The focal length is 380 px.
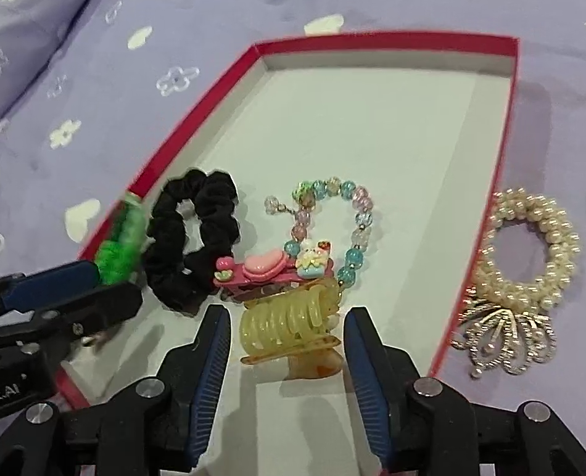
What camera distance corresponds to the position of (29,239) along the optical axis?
271 mm

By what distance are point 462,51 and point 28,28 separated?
2.020ft

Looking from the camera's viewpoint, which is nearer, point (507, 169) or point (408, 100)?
point (507, 169)

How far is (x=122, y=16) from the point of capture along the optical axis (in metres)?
0.433

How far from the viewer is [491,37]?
17.8cm

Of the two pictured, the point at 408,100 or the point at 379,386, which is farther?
the point at 408,100

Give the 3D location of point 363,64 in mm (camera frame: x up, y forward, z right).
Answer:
(122, 245, 51)

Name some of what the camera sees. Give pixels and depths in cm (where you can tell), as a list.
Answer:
- silver brooch (505, 341): 12.9 cm
- pearl bracelet (530, 249)

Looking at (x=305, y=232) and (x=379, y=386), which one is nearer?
(x=379, y=386)

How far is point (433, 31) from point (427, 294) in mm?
162

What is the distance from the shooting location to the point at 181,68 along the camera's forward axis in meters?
0.325

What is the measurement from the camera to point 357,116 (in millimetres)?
223

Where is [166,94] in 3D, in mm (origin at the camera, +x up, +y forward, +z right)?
(128, 311, -114)

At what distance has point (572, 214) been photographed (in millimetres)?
145

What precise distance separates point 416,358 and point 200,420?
0.301 ft

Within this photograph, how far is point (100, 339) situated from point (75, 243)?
0.285ft

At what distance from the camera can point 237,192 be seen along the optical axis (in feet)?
0.744

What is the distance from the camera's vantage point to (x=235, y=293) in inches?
7.08
